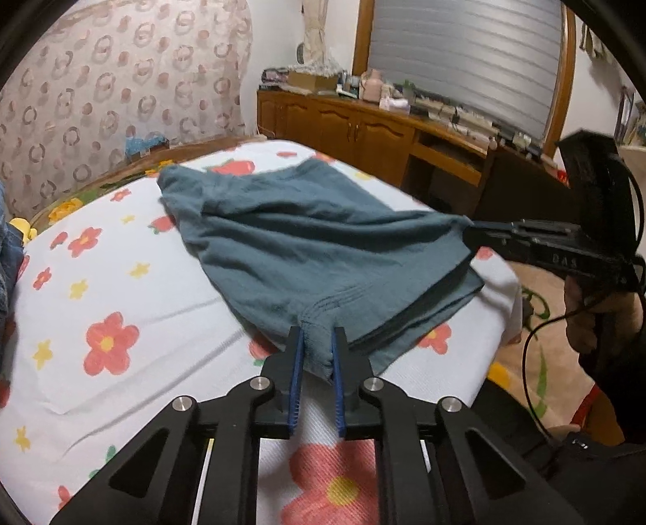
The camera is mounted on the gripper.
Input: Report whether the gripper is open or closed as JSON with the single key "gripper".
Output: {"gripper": "open"}
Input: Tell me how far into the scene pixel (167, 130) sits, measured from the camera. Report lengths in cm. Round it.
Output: 150 cm
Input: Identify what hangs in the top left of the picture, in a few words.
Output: A patterned curtain
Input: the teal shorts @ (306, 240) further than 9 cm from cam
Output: Yes
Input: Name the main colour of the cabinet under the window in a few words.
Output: Orange-brown
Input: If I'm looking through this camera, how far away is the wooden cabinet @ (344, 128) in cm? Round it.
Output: 142 cm
